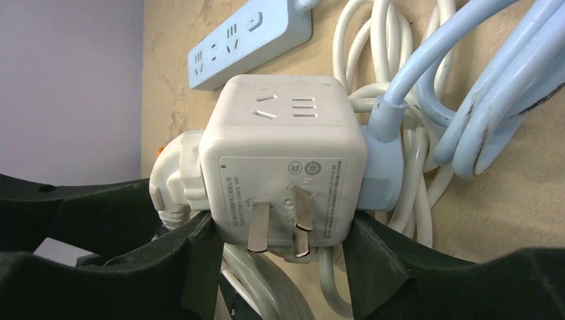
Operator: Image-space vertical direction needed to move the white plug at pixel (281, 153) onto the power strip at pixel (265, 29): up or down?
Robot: Up.
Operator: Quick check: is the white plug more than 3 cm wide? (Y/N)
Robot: Y.
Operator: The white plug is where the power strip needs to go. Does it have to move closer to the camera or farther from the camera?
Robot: Closer.
